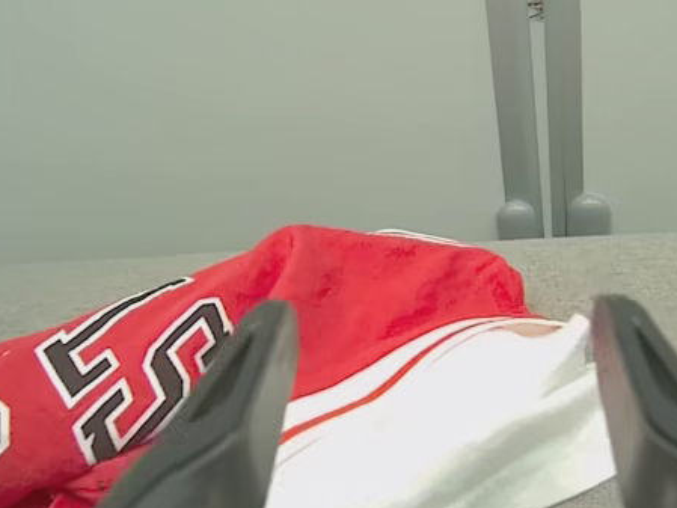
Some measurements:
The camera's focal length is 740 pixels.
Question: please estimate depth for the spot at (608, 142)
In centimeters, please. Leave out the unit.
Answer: 66.4

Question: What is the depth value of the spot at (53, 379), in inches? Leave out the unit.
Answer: 10.1

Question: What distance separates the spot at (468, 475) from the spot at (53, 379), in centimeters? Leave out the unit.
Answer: 14.0

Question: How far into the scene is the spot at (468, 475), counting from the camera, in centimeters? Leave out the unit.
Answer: 21.5

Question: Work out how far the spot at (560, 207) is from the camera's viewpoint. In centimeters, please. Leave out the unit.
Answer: 70.9

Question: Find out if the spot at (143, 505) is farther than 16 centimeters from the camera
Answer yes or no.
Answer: No

